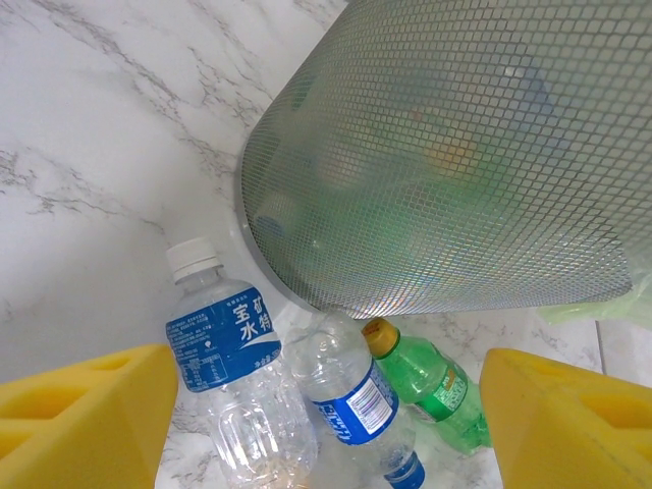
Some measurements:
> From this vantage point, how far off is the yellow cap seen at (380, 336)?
32.4 centimeters
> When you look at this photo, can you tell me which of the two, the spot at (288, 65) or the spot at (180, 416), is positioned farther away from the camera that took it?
the spot at (288, 65)
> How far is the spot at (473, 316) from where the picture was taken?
47.0 centimeters
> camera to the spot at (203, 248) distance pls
25.5 centimeters
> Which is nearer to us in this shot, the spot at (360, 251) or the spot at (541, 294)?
the spot at (541, 294)
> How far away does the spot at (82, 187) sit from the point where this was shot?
26.2 centimeters
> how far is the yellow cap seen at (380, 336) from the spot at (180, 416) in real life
15.8 centimeters
